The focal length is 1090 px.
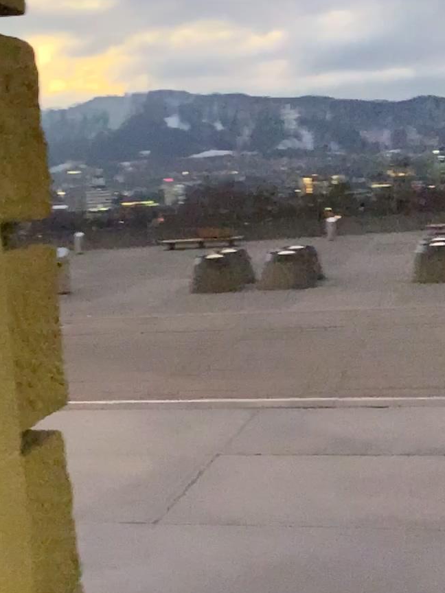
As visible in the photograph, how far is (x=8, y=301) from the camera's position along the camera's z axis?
2541mm

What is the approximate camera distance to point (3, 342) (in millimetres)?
2504

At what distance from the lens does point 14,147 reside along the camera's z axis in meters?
2.61

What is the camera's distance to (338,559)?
4.42 m

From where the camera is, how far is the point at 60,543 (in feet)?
9.49
